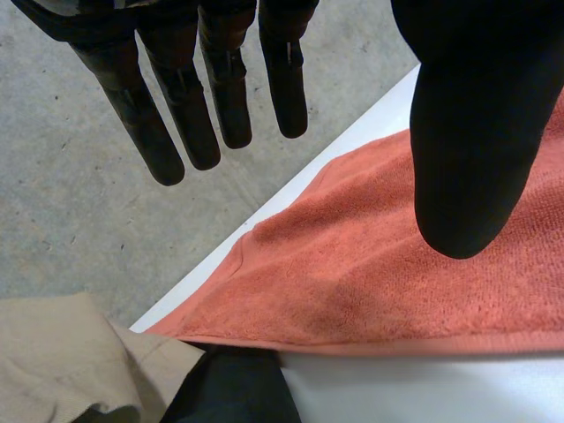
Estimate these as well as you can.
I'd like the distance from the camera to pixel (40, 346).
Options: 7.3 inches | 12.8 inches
7.3 inches
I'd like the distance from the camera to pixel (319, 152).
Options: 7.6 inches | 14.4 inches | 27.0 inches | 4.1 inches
27.0 inches
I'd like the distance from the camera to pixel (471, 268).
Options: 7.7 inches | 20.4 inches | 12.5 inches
7.7 inches
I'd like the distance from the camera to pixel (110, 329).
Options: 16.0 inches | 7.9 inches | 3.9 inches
7.9 inches
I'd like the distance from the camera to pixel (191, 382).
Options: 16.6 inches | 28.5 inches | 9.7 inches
9.7 inches
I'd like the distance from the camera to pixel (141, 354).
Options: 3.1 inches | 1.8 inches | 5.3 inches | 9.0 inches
9.0 inches
